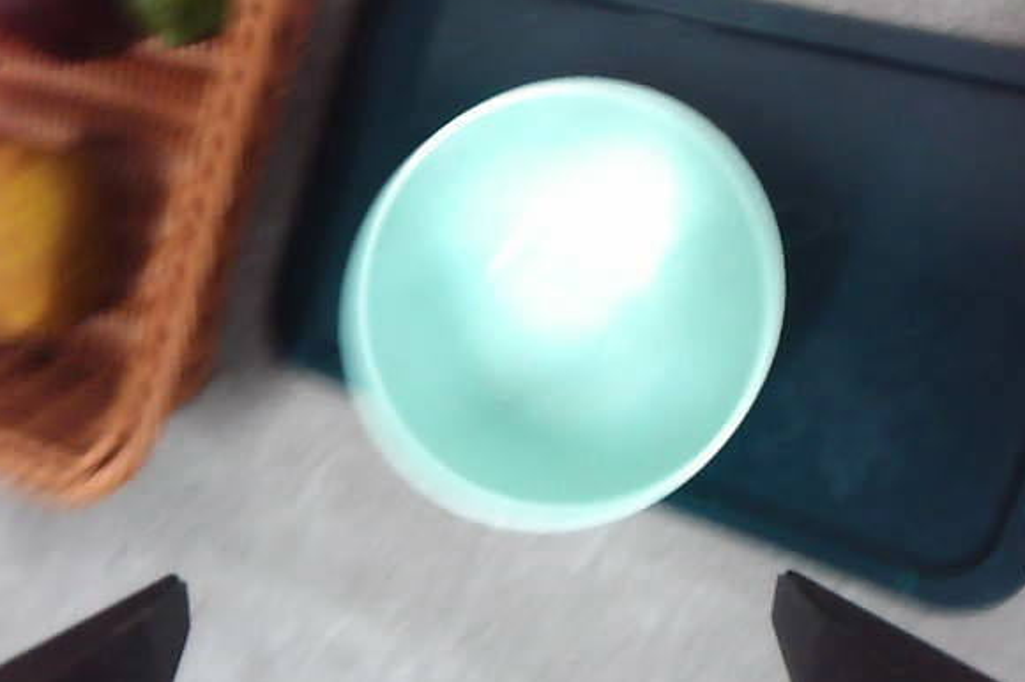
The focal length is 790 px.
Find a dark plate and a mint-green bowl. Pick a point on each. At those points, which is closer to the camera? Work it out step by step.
Dark plate: at (891, 340), depth ≈ 24.7 cm
Mint-green bowl: at (564, 304), depth ≈ 27.4 cm
Depths: 24.7 < 27.4
Closer to the camera: dark plate
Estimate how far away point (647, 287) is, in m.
0.259
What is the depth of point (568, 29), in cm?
27.6
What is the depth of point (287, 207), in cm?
31.0
